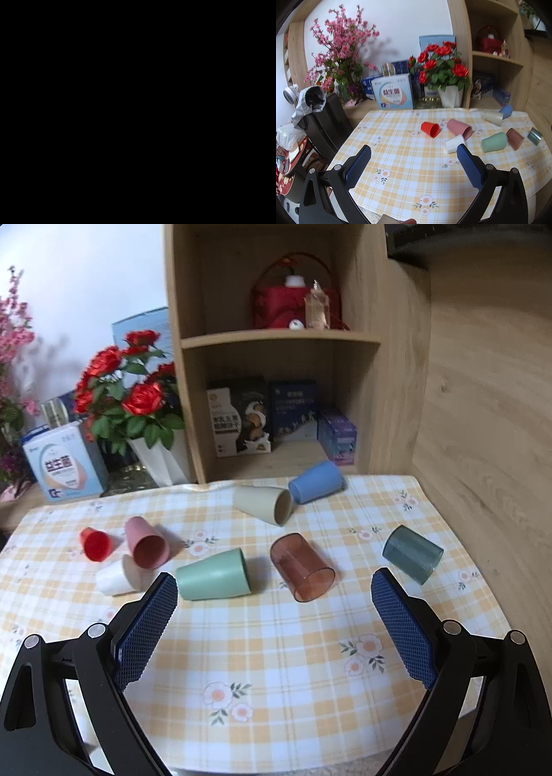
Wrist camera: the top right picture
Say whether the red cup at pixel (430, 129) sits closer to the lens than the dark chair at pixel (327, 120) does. yes
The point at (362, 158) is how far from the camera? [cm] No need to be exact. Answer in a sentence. The z-distance from the camera to the point at (362, 158) is 9 cm.
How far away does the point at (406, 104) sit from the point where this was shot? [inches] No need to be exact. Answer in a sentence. From the lens, the point at (406, 104) is about 29 in away.
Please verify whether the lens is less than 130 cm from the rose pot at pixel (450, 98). yes
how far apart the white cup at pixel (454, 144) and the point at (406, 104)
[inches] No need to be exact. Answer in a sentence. The distance separating the white cup at pixel (454, 144) and the point at (406, 104) is roughly 19 in.
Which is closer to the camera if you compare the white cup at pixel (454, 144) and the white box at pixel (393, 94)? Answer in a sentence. Comparing how far the white cup at pixel (454, 144) and the white box at pixel (393, 94) are from the camera, the nearer is the white cup.
